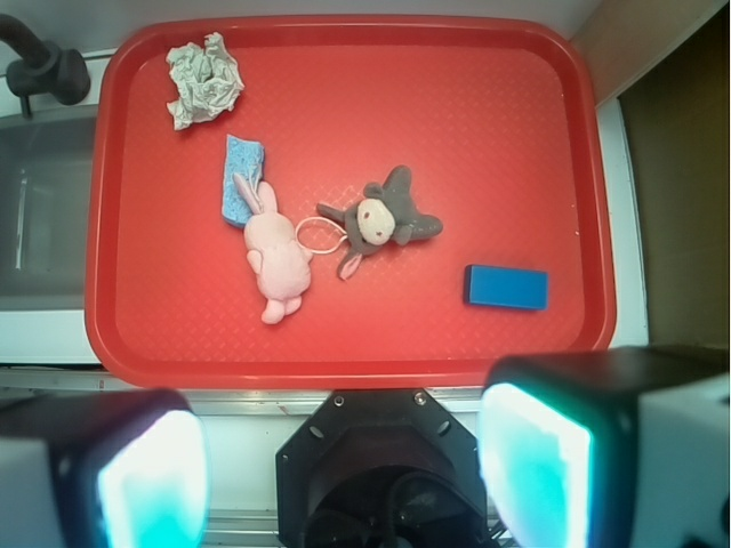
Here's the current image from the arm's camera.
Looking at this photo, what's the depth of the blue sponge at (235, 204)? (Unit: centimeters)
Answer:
The blue sponge at (235, 204) sits about 29.3 centimeters away.
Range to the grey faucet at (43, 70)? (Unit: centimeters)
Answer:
29.0 centimeters or so.
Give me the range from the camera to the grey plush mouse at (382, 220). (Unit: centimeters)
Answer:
26.9 centimeters, roughly.
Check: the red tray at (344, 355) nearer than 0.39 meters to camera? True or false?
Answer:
true
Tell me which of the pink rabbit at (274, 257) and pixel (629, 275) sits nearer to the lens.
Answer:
Looks like the pink rabbit at (274, 257).
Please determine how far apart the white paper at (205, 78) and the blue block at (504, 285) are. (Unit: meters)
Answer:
That's roughly 0.292 meters.
